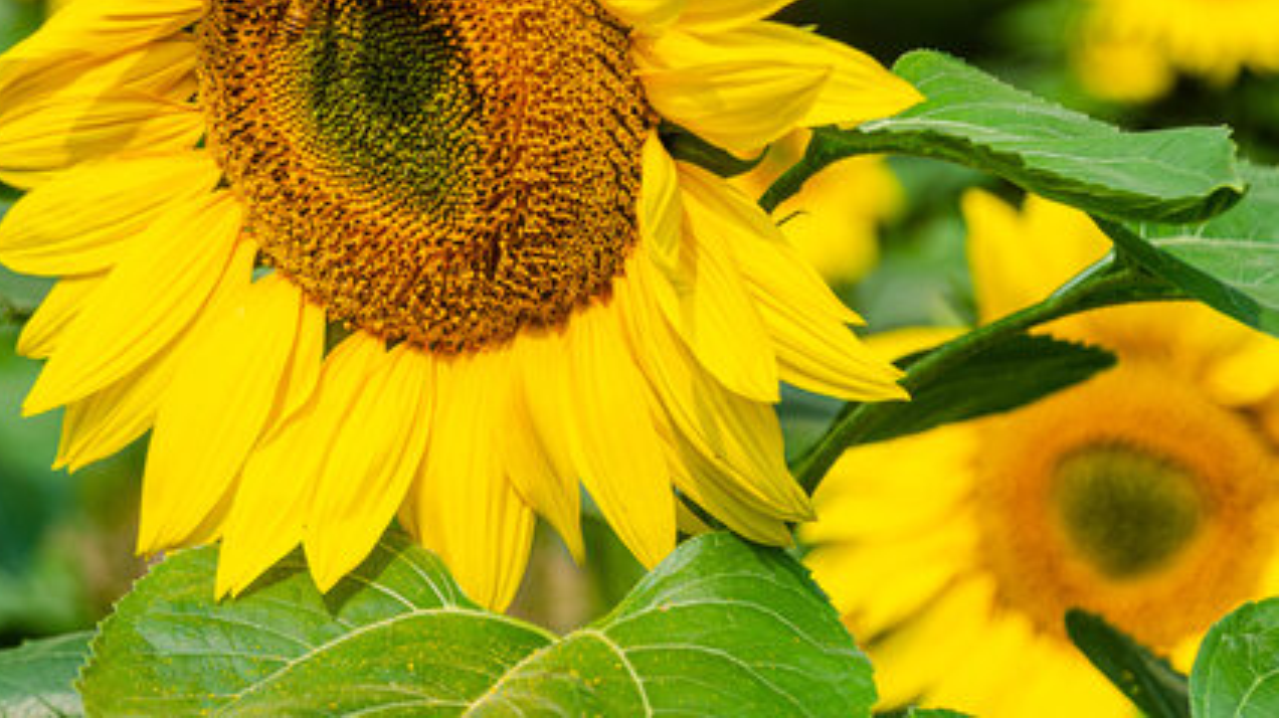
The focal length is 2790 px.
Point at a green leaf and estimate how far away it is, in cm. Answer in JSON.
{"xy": [1042, 149], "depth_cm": 64.4}
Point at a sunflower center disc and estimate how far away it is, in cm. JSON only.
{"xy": [420, 113], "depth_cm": 72.1}
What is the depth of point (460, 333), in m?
0.720
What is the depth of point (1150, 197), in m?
0.623
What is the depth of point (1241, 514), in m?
0.908
